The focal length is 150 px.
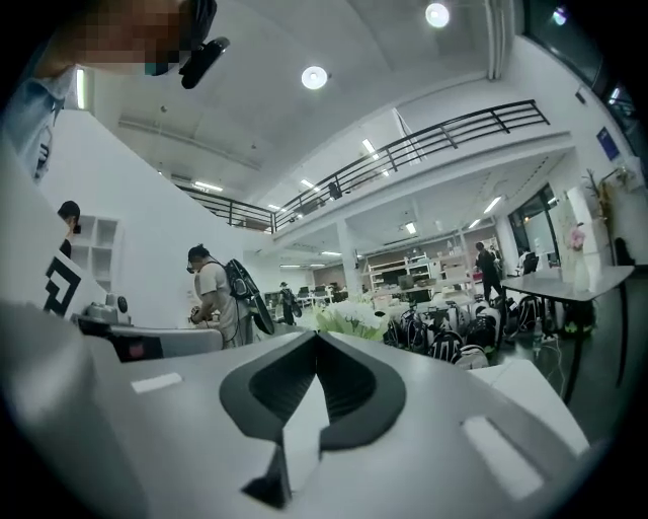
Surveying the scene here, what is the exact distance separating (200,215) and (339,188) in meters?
2.901

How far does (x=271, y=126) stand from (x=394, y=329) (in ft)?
19.205

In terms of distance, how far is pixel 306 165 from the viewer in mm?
5380

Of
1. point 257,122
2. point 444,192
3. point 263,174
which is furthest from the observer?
point 263,174

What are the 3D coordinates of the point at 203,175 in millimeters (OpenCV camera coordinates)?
(-4787, -3246, 4884)

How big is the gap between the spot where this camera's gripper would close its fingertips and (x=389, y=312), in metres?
3.051

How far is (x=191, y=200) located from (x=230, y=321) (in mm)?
1822

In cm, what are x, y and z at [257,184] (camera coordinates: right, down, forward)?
(-272.1, -304.9, 598.2)

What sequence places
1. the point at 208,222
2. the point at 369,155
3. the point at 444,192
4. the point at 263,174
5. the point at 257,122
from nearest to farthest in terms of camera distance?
1. the point at 208,222
2. the point at 444,192
3. the point at 369,155
4. the point at 257,122
5. the point at 263,174

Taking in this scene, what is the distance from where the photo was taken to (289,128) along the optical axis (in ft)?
12.672

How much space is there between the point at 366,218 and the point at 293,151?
340.1 centimetres

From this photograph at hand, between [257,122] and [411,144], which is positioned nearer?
[411,144]

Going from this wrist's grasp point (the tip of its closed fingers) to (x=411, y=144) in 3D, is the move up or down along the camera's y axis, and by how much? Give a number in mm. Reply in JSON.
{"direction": "up", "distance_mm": 2284}

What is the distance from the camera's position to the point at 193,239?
5.633 ft

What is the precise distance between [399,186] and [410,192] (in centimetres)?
23.5

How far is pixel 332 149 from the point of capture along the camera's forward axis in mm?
4746

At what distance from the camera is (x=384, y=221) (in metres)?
3.725

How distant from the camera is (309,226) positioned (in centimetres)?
370.9

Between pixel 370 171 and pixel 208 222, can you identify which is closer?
pixel 208 222

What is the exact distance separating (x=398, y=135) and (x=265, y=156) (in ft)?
15.365

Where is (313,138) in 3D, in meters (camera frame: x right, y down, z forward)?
(-0.217, -3.429, 3.825)

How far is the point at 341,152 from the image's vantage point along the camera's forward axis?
490.4cm

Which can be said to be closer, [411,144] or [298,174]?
[411,144]

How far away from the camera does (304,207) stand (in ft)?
13.818

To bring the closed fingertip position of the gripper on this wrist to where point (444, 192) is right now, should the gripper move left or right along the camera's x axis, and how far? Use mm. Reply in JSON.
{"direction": "right", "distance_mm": 2414}

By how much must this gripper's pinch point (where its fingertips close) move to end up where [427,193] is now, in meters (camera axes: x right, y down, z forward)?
(1.984, -1.210, 2.267)

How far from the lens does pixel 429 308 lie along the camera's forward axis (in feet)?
5.403
